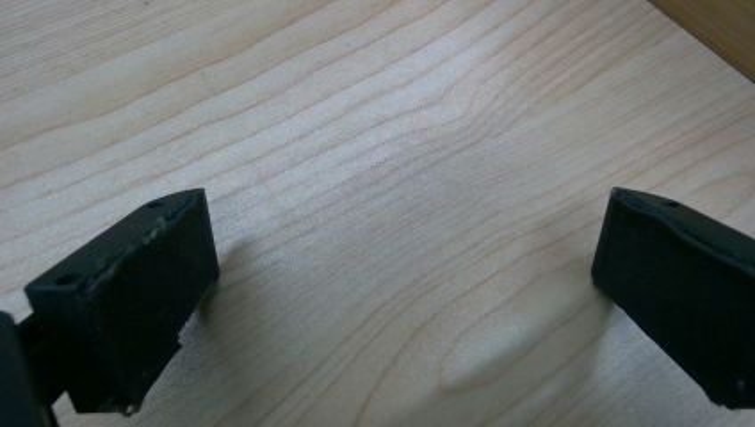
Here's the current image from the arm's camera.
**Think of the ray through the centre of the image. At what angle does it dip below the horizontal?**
68°.

